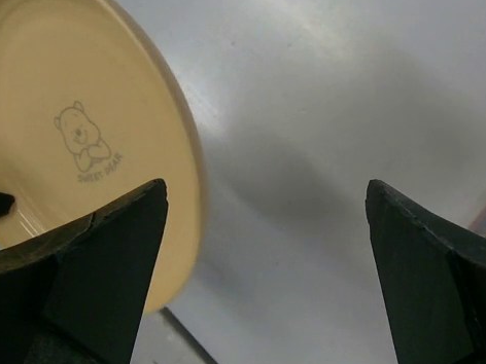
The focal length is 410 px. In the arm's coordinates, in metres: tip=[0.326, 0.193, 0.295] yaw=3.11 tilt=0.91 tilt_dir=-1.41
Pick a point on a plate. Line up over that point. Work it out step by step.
Plate: pixel (56, 119)
Spot straight below the gripper: (341, 156)
Offset right in the picture ≈ -0.138 m
Offset up in the picture ≈ 0.029 m
Picture right, in the arm's axes = (cos(yaw), sin(yaw)) = (cos(3.11), sin(3.11)) = (-1.000, 0.032)
Picture up, in the arm's axes = (-sin(yaw), cos(yaw)) = (-0.032, -1.000)
Move = offset right × picture right + offset up × picture up = -0.138 × (-1.000, 0.032) + 0.029 × (-0.032, -1.000) = (0.137, -0.033) m
Goal = tip + move = (0.326, 0.193) + (0.137, -0.033) = (0.463, 0.160) m
Distance to move = √(0.137² + (-0.033)²) = 0.141 m
Lined up before moving (within 0.02 m)? 0.141 ≥ 0.02, so no
